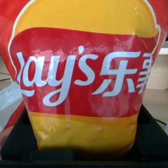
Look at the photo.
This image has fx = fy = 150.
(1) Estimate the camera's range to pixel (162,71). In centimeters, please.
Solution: 54.6 cm
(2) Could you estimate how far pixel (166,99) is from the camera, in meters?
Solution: 0.501 m
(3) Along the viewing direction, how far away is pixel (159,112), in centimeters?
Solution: 43.8 cm
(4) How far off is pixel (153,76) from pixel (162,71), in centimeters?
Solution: 3.3 cm
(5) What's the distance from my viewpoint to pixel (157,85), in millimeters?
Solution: 570 mm
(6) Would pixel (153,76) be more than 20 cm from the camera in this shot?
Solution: yes
